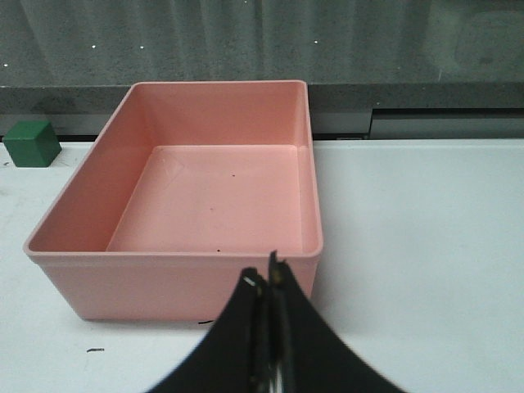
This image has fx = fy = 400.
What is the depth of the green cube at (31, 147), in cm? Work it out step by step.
True size ≈ 6.5 cm
Opposite edges: (31, 121), (31, 166)
Size in pixels = 166 − 121 = 45 px
Distance from the camera = focal length × true size / size in pixels = 400 × 6.5 / 45 = 57.8 cm
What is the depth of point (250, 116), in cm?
57.6
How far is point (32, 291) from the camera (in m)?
0.413
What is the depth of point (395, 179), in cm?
53.5
